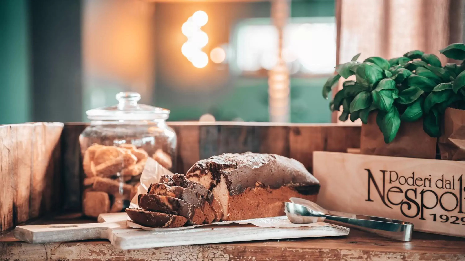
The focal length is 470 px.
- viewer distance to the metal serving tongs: 0.667 m.
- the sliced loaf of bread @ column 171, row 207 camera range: 0.613 m.
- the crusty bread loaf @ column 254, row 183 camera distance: 0.697 m.
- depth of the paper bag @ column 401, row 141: 0.706 m.
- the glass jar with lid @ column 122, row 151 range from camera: 0.749 m.
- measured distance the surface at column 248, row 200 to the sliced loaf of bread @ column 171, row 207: 0.125 m.
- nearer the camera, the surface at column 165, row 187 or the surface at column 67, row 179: The surface at column 165, row 187.
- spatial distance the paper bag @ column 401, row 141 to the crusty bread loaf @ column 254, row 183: 0.228 m.
